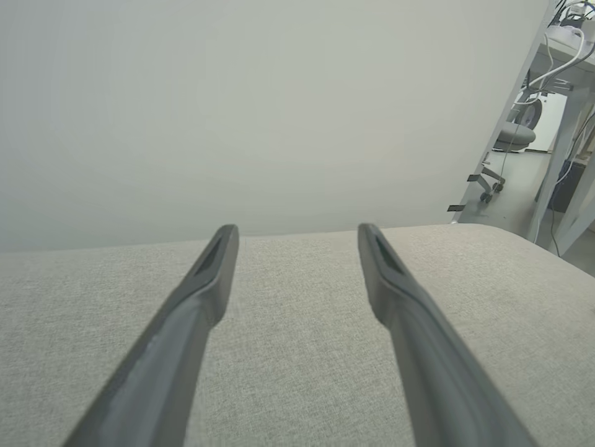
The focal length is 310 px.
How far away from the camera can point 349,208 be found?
0.73 m

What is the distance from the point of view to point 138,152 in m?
0.49

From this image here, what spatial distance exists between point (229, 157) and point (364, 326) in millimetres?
396

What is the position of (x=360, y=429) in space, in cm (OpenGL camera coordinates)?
(4.1, -13.4, -20.1)

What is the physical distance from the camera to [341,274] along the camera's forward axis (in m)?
0.35

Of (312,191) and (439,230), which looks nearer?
(439,230)

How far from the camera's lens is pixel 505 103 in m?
0.73

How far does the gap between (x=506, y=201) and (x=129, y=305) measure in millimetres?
2222

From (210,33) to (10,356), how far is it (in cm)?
45.7

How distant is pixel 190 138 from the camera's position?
1.678 feet

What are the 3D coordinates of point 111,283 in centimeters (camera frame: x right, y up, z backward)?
(-17.5, -5.6, -27.6)

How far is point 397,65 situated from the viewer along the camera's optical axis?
1.887ft

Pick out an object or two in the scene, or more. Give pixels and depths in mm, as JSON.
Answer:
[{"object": "pale wall", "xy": [198, 92], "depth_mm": 477}]

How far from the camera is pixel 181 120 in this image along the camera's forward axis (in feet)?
1.61

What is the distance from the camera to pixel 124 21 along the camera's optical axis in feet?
1.29

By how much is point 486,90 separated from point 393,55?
282 millimetres

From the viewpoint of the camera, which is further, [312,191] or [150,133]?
[312,191]
